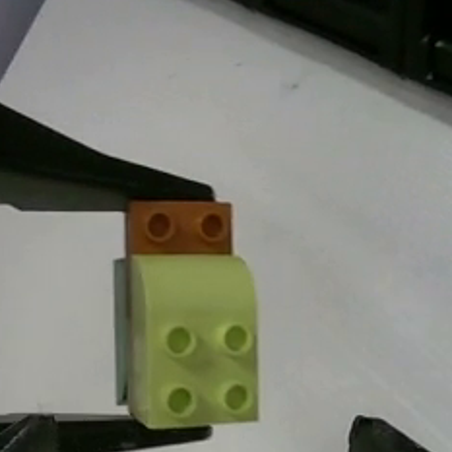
**Question:** From the image, estimate how long the orange-brown brick at pixel x=158, y=226 really is.
**Answer:** It measures roughly 31mm.

**Question:** How wide is the orange-brown brick at pixel x=158, y=226, so I know how far to open the claw?
**Answer:** About 15mm across.

**Question:** Measure how far the orange-brown brick at pixel x=158, y=226 and the green brick at pixel x=193, y=303 are from each other.
**Answer:** About 29mm.

